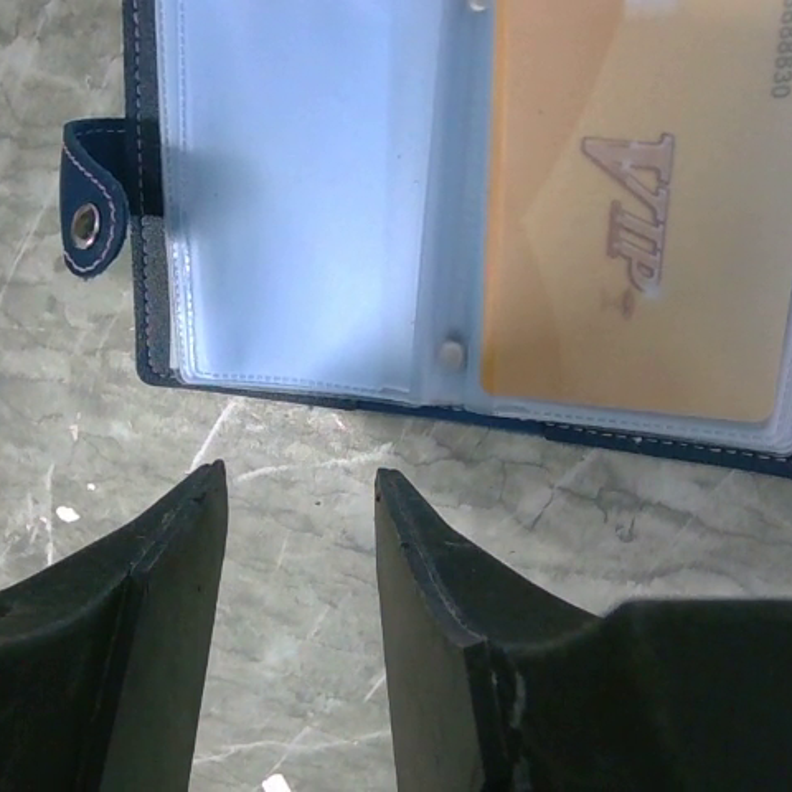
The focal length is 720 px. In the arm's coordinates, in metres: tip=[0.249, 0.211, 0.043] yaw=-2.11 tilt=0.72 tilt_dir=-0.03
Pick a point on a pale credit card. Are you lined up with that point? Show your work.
Pale credit card: at (659, 91)
Where the gripper would land if lowered vertically: (356, 435)
Offset right in the image ≈ 0.061 m
Offset up in the image ≈ 0.075 m
Image right, in the arm's axes = (cos(yaw), sin(yaw)) = (cos(-2.11), sin(-2.11)) = (-0.513, -0.858)
Image up, in the arm's axes = (-sin(yaw), cos(yaw)) = (0.858, -0.513)
Move = offset right * image right + offset up * image up = 0.061 * (-0.513, -0.858) + 0.075 * (0.858, -0.513) = (0.033, -0.091) m
New position = tip + move = (0.249, 0.211) + (0.033, -0.091) = (0.282, 0.120) m
Distance to move = sqrt(0.033^2 + (-0.091)^2) = 0.097 m
Lined up (within 0.02 m)? 0.097 >= 0.02, so no
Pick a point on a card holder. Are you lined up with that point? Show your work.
Card holder: at (299, 172)
Where the gripper would land if lowered vertically: (356, 435)
Offset right in the image ≈ -0.008 m
Offset up in the image ≈ 0.063 m
Image right, in the arm's axes = (cos(yaw), sin(yaw)) = (cos(-2.11), sin(-2.11)) = (-0.513, -0.858)
Image up, in the arm's axes = (-sin(yaw), cos(yaw)) = (0.858, -0.513)
Move = offset right * image right + offset up * image up = -0.008 * (-0.513, -0.858) + 0.063 * (0.858, -0.513) = (0.058, -0.025) m
New position = tip + move = (0.249, 0.211) + (0.058, -0.025) = (0.307, 0.186) m
Distance to move = sqrt(0.058^2 + (-0.025)^2) = 0.063 m
Lined up (within 0.02 m)? 0.063 >= 0.02, so no
